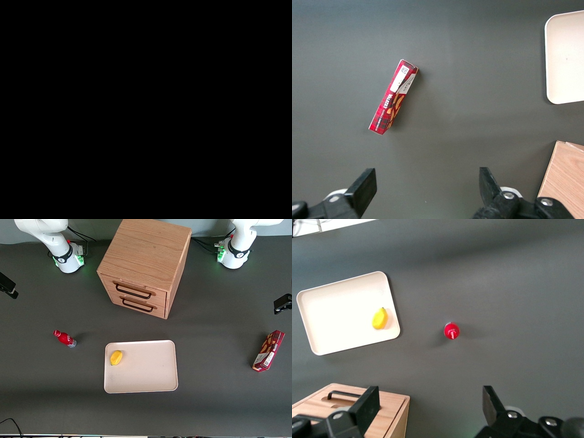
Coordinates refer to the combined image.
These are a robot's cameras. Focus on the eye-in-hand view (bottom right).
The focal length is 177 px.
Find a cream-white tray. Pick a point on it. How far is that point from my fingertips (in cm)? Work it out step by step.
Where the fingertips would meet: at (428, 389), depth ≈ 15.5 cm
Cream-white tray: at (333, 319), depth ≈ 69.5 cm
Forward = object depth − fingertip depth = 69.5 − 15.5 = 54.0 cm
Right of the fingertips ≈ -41.5 cm
Down from the fingertips ≈ -9.0 cm
Total distance = √(forward² + right² + down²) = √(54.0² + (-41.5)² + (-9.0)²) = 68.7 cm
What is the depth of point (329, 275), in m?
0.679
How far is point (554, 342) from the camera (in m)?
0.681
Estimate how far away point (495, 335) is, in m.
0.684
